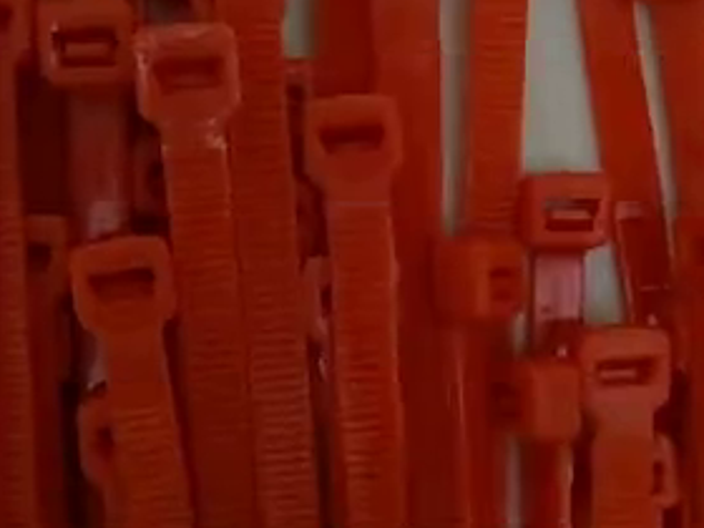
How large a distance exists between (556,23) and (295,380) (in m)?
0.048

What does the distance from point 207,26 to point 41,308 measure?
0.031 m

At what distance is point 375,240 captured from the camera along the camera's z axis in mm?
96

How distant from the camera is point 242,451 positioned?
96 millimetres

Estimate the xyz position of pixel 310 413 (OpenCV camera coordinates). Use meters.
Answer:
(-0.004, 0.015, 0.097)

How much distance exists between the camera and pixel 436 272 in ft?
0.321

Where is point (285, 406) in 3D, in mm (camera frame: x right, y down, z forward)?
(-7, 14, 96)

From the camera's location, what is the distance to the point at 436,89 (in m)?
0.101

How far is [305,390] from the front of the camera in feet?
0.318

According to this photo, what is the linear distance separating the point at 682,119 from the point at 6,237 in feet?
0.233

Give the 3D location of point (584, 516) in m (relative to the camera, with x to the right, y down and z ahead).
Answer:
(0.024, 0.026, 0.103)

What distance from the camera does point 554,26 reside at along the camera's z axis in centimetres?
10.8

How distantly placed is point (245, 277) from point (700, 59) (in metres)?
0.054

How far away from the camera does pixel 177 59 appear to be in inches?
3.48

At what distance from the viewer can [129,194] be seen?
9.5 cm

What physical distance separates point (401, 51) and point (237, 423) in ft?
0.133

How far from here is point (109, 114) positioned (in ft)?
0.309

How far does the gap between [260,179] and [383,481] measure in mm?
32
